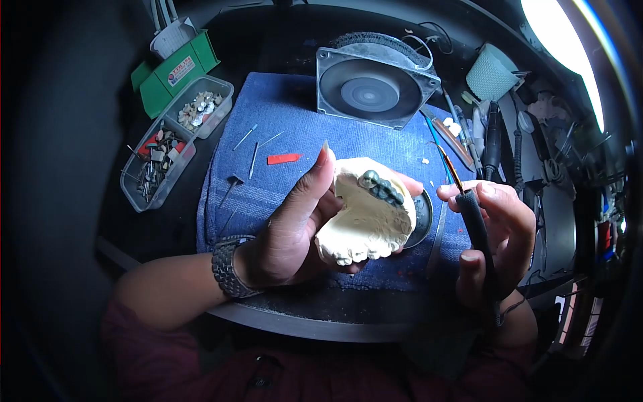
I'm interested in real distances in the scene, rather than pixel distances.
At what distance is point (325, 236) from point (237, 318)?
16.7 centimetres

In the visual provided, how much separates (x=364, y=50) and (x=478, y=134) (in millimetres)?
258

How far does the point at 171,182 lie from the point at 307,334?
0.861ft

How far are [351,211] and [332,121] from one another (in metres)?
0.164

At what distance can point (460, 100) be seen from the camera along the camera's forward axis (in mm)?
311

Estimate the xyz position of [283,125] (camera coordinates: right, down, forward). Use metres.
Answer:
(-0.056, -0.091, 0.260)

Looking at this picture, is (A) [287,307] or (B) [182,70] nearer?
(A) [287,307]

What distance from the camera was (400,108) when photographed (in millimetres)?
227

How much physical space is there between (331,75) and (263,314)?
276 millimetres

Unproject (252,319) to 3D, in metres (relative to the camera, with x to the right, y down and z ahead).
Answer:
(-0.084, 0.145, 0.197)

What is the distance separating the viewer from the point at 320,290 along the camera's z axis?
212mm

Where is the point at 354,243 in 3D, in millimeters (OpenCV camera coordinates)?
(21, 34, 139)

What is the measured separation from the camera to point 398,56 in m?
0.154

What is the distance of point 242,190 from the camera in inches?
9.19

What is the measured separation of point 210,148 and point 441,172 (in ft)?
1.077

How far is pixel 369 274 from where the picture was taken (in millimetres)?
215

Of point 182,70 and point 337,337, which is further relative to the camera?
point 182,70

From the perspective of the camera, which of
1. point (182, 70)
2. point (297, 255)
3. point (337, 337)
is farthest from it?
point (182, 70)

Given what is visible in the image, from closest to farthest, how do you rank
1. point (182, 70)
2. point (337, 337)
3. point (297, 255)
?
1. point (297, 255)
2. point (337, 337)
3. point (182, 70)

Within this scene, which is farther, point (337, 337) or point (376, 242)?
point (337, 337)

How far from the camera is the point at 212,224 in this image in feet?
0.707

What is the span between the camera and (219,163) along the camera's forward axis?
0.783 ft

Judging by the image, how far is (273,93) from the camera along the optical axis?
0.903 ft
